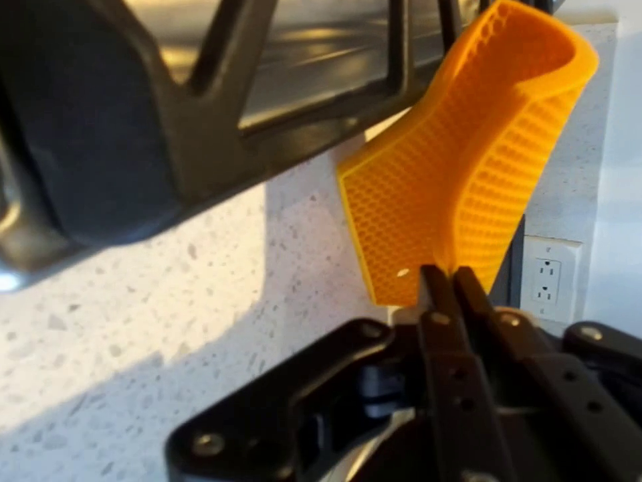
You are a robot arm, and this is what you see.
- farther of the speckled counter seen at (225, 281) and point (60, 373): The speckled counter seen at (225, 281)
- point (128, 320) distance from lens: 14.0 cm
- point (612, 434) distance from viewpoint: 7.6 cm
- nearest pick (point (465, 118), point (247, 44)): Point (247, 44)
